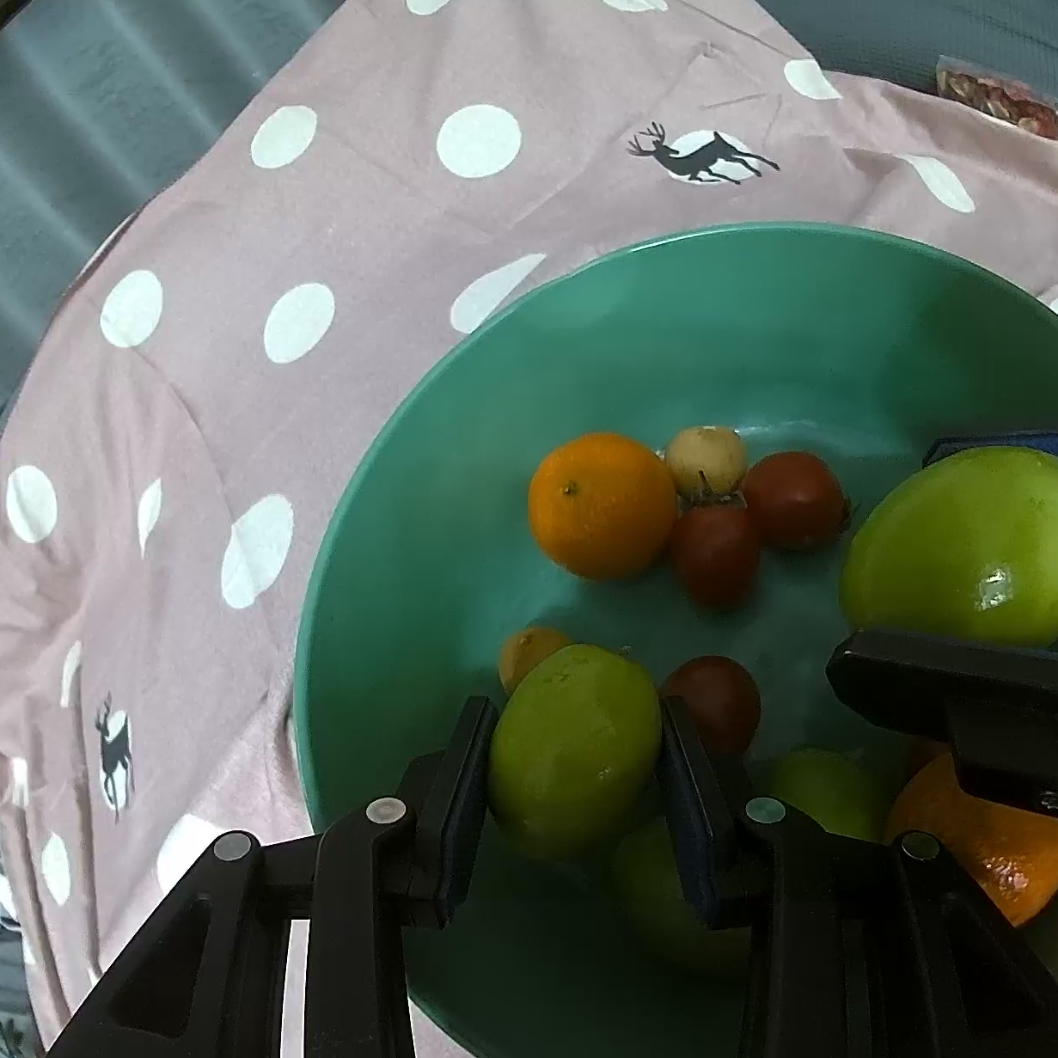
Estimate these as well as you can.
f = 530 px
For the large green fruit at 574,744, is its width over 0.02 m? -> yes
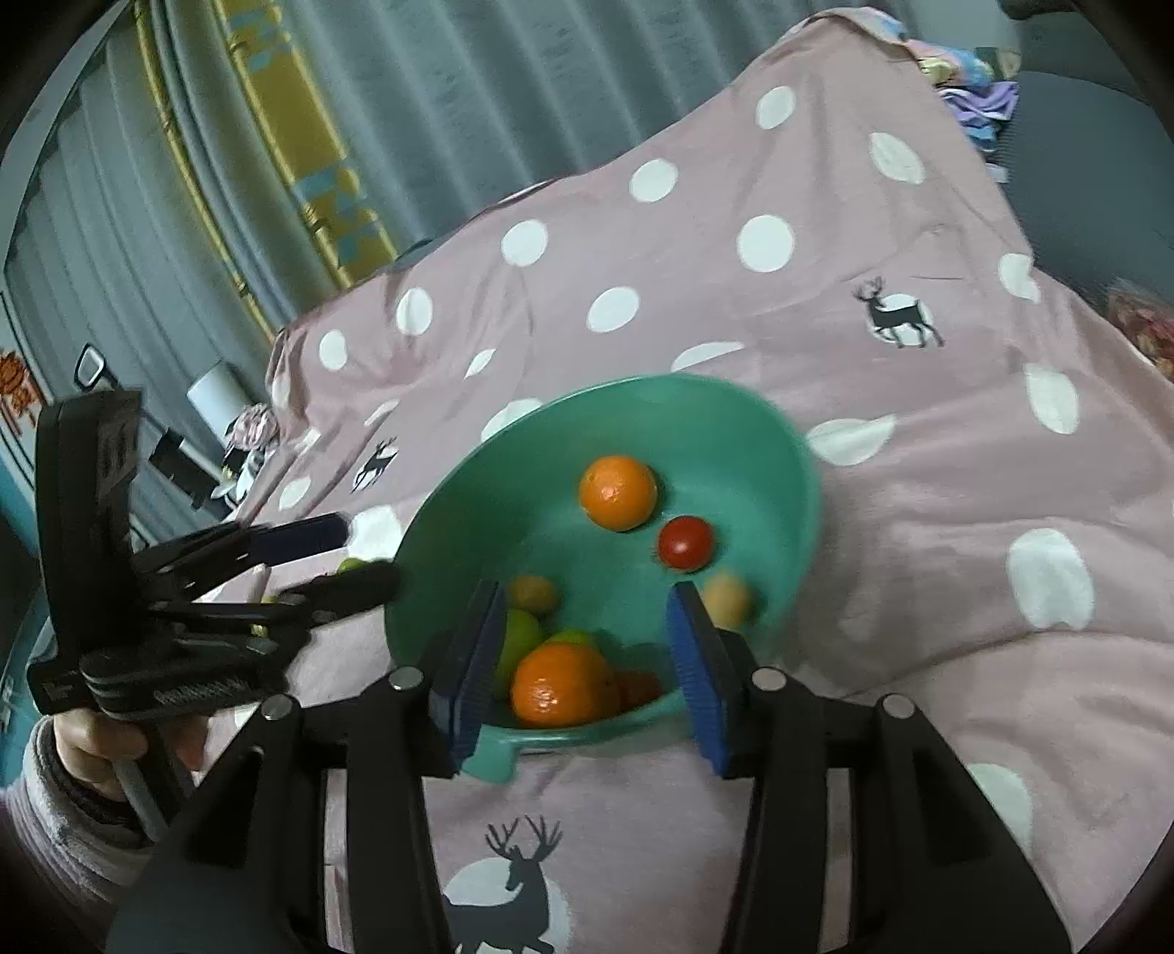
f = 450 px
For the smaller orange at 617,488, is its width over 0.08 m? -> no
